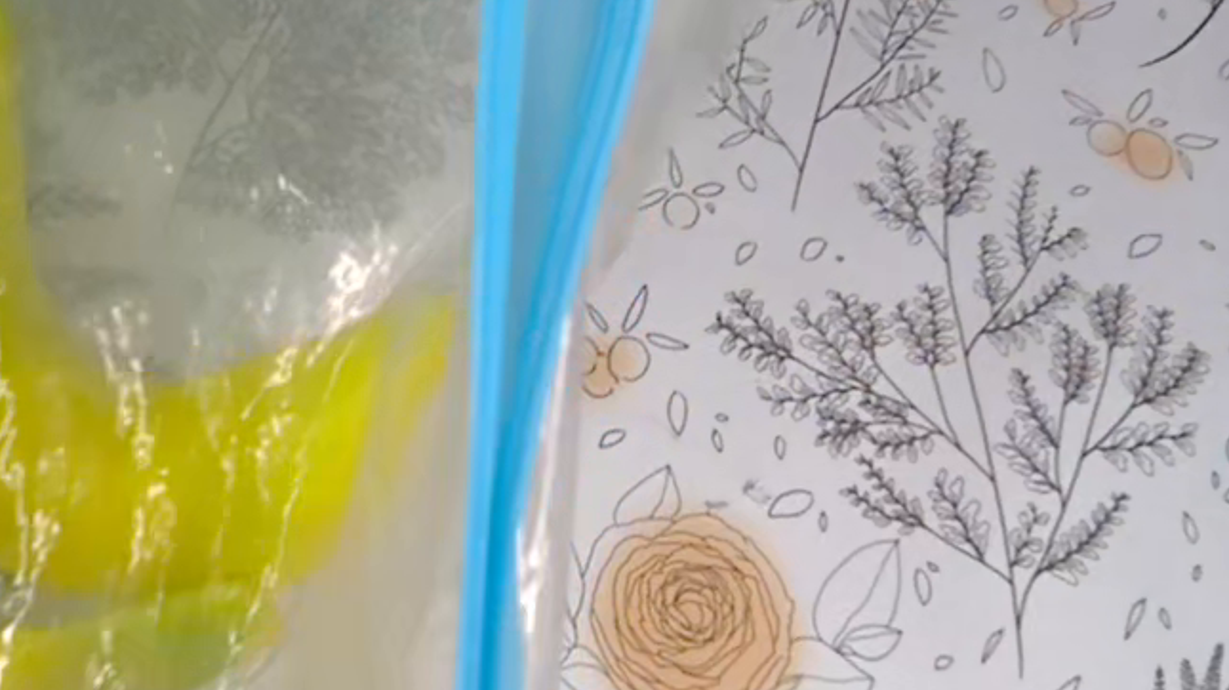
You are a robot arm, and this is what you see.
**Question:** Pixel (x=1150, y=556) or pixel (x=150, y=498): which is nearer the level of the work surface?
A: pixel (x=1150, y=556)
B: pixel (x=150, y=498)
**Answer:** A

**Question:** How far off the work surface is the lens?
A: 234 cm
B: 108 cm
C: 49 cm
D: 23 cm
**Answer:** D

